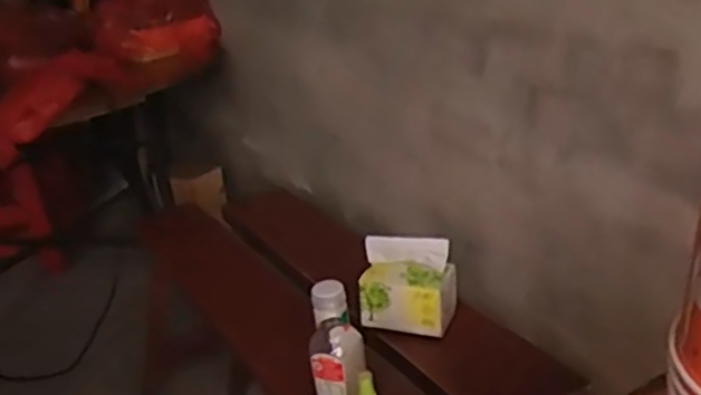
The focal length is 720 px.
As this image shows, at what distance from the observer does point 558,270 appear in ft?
3.768

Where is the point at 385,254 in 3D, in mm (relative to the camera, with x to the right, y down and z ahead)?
(53, 87, 1086)

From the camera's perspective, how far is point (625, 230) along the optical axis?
3.308 ft

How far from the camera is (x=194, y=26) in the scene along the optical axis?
6.955ft

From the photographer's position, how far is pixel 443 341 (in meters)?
1.079

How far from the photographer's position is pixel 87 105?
5.566 feet

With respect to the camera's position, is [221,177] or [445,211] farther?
[221,177]

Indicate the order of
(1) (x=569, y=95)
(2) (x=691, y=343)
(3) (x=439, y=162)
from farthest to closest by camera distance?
(3) (x=439, y=162) → (1) (x=569, y=95) → (2) (x=691, y=343)

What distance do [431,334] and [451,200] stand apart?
1.155 feet

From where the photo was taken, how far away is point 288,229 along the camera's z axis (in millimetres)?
1557

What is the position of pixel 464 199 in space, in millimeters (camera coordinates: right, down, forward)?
(209, 3, 1310)

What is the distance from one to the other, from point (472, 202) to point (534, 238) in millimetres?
151

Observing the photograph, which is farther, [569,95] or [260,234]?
[260,234]

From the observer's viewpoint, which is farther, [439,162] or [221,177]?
[221,177]

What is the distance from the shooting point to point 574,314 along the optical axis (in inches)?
44.98

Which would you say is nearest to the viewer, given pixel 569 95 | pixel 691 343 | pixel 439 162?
pixel 691 343

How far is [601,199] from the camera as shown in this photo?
1.030 meters

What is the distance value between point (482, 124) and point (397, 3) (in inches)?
11.78

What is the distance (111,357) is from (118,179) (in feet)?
3.357

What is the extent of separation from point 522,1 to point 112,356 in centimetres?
101.5

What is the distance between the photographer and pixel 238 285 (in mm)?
1548

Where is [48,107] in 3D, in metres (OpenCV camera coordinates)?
(-0.639, -0.190, 1.514)

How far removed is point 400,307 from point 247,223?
52.3 cm
